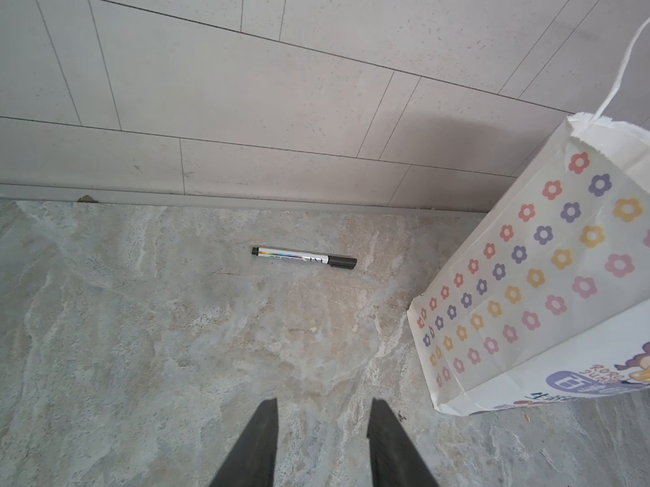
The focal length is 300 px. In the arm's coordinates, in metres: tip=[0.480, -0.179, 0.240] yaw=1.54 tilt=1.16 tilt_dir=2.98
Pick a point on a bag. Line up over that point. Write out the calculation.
Bag: pixel (601, 291)
Going straight down, the gripper lands at: (246, 470)
Offset right in the picture ≈ 0.190 m
Offset up in the picture ≈ 0.076 m
Picture right, in the arm's axes = (cos(yaw), sin(yaw)) = (cos(1.54), sin(1.54)) = (0.031, 1.000)
Picture up, in the arm's axes = (-sin(yaw), cos(yaw)) = (-1.000, 0.031)
Move = offset right · picture right + offset up · picture up = 0.190 · (0.031, 1.000) + 0.076 · (-1.000, 0.031) = (-0.070, 0.192) m
Goal = tip + move = (0.480, -0.179) + (-0.070, 0.192) = (0.410, 0.013) m
Distance to move = √((-0.070)² + 0.192²) = 0.204 m
Lined up before the move (within 0.02 m)? 0.204 ≥ 0.02, so no
